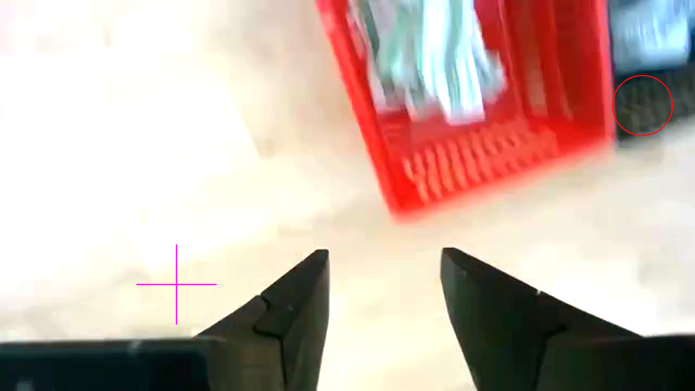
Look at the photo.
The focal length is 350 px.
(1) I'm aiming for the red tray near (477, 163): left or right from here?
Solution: right
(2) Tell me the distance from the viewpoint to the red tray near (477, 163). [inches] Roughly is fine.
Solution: 7
